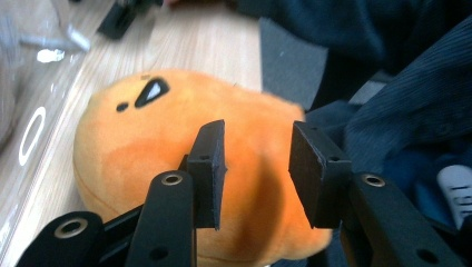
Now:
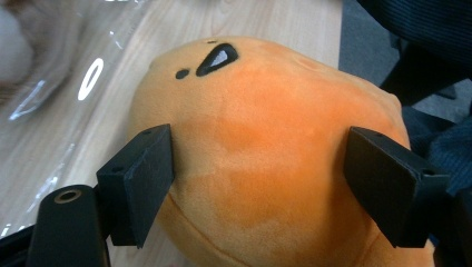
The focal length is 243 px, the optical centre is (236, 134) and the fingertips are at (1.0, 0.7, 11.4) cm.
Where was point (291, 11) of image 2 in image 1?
[213, 41]
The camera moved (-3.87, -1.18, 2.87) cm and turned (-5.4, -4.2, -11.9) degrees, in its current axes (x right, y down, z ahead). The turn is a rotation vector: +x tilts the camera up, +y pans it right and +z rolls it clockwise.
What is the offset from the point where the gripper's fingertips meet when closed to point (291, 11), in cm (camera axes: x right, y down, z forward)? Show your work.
Same point in image 1: (213, 41)
Lens distortion: small
With the camera's turn undone = (213, 41) rotated by (5.4, 4.2, 11.9) degrees = (253, 13)
Parallax in x = 253 - 291 = -38 px
Pixels from centre = 253 - 236 = 17 px
Depth = (focal length · move right - pixels from centre · move ahead) / parallax = (243 · (-3.87) - 17 · 2.87) / (-38) = (-940.41 - 48.79) / (-38) = -989.2 / (-38) = 26.0 cm
Right of the camera = (x - centre x) · depth / focal length = (291 - 236) · 26.0 / 243 = 5.9 cm
Down from the camera = (y - centre y) · depth / focal length = (11 - 134) · 26.0 / 243 = -13.2 cm
From the fingertips = (right, down, depth) - fingertips = (5.9, -13.2, 26.0) - (1.0, 0.7, 11.4) = (4.9, -13.9, 14.6) cm
Is that point where the fingertips would close? no
